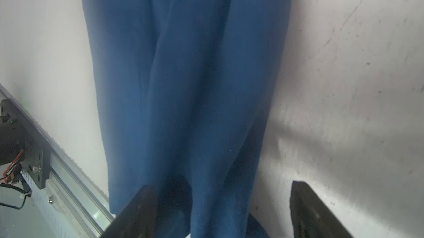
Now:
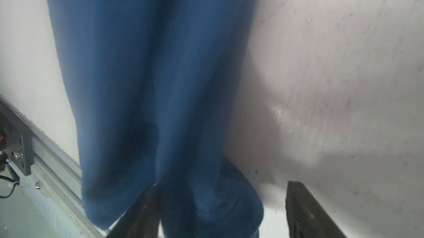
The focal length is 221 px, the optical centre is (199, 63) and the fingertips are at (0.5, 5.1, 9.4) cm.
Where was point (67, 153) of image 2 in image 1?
[85, 172]
